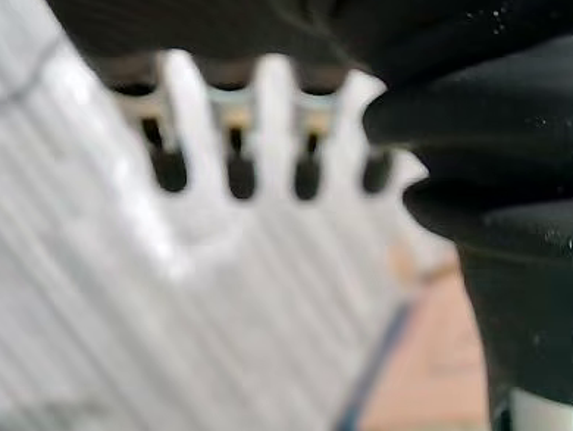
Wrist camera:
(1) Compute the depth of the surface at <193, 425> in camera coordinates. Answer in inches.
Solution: 23.2 in
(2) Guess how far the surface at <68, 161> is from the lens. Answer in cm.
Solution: 63.2 cm
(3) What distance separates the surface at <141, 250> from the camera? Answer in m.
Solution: 0.655 m
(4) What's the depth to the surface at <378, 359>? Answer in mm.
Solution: 873 mm
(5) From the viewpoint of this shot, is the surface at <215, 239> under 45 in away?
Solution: Yes
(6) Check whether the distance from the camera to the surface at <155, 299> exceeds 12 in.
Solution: Yes
